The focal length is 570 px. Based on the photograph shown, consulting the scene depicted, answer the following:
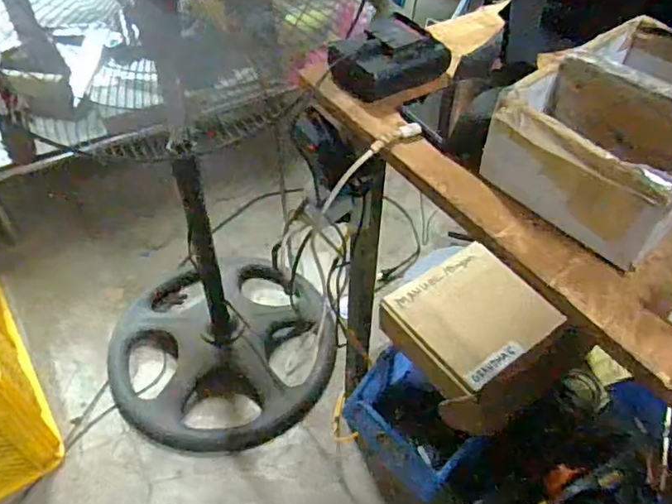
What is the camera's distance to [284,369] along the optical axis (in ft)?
4.11

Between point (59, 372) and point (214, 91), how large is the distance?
811 millimetres

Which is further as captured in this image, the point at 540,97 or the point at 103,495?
the point at 103,495

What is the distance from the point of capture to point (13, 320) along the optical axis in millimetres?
1361

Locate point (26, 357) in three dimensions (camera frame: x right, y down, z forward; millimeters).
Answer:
(-675, 232, 1304)

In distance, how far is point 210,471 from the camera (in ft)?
3.65

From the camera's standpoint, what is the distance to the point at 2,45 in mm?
1631

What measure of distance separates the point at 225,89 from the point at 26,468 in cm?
101.7

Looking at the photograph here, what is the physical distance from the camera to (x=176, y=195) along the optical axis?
5.285 feet

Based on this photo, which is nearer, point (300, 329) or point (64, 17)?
point (300, 329)

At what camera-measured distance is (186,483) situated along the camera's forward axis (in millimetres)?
1094

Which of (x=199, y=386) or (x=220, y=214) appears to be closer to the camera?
(x=199, y=386)

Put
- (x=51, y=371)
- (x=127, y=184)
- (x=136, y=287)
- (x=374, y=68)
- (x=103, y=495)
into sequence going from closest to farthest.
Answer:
(x=374, y=68), (x=103, y=495), (x=51, y=371), (x=136, y=287), (x=127, y=184)

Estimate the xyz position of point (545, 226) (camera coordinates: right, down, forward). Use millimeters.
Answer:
(162, -20, 430)

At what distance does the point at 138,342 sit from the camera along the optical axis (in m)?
1.30

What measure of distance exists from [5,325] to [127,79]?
2.283 ft

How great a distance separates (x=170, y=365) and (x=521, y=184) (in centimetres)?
102.1

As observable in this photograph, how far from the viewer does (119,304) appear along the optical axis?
1.41m

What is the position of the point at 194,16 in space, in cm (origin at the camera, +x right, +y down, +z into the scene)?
(-38.4, -64.1, 158.7)

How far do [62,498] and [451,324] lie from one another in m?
0.82

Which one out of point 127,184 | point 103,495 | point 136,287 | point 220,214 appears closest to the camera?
point 103,495

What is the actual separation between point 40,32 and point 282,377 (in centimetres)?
121.1

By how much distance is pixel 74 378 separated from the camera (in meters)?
1.27
